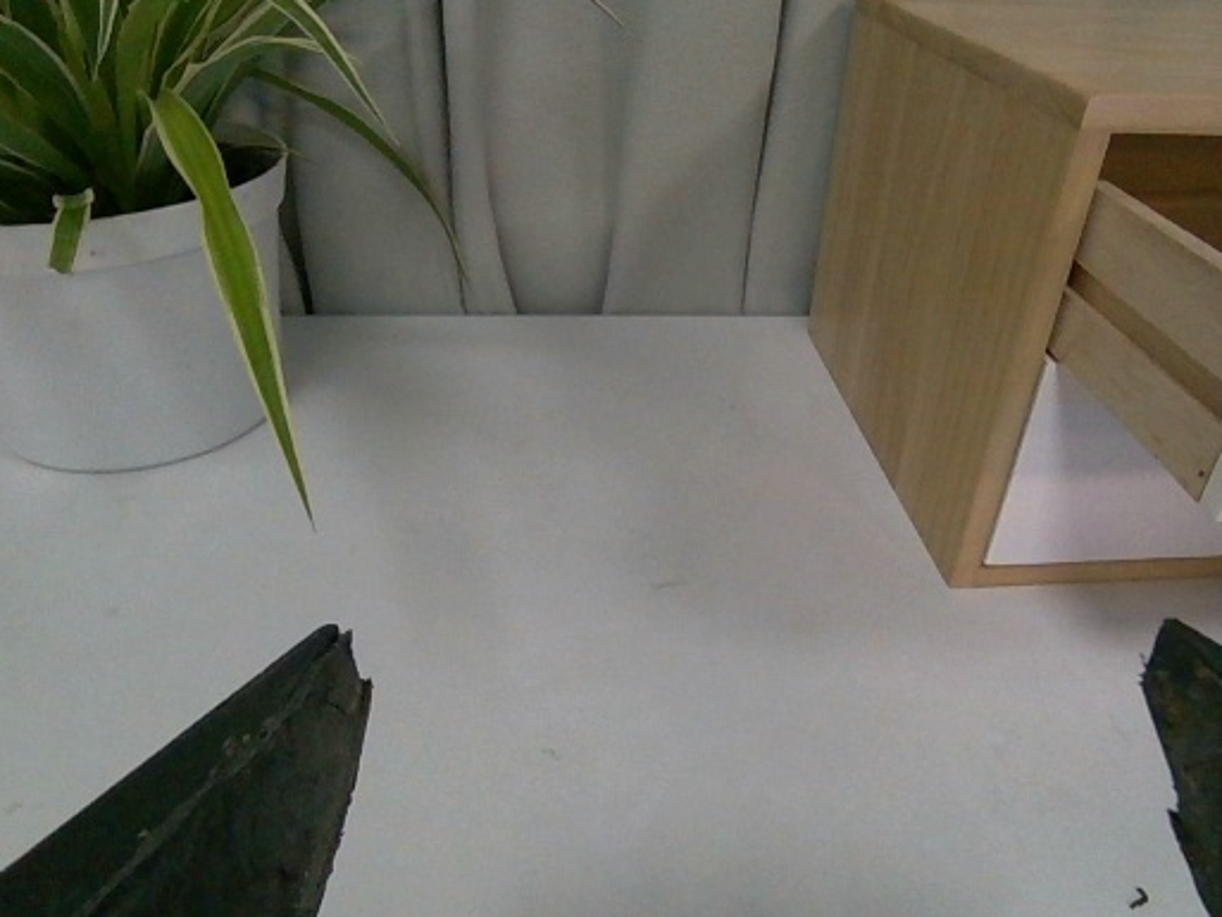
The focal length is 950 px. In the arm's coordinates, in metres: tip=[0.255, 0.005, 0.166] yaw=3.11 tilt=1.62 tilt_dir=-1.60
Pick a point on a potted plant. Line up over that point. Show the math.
Potted plant: pixel (91, 296)
Where the gripper would land: below the picture
Error right in the picture ≈ -0.244 m
Error up in the picture ≈ 0.311 m
Picture right, in the arm's axes = (cos(yaw), sin(yaw)) = (cos(3.11), sin(3.11)) = (-1.000, 0.032)
Picture up, in the arm's axes = (-sin(yaw), cos(yaw)) = (-0.032, -1.000)
Move = error right × picture right + error up × picture up = -0.244 × (-1.000, 0.032) + 0.311 × (-0.032, -1.000) = (0.234, -0.319) m
Target = tip + move = (0.255, 0.005) + (0.234, -0.319) = (0.489, -0.314) m
Length of the move = √(0.234² + (-0.319)²) = 0.396 m
Lined up before the move (within 0.02 m)? 0.396 ≥ 0.02, so no
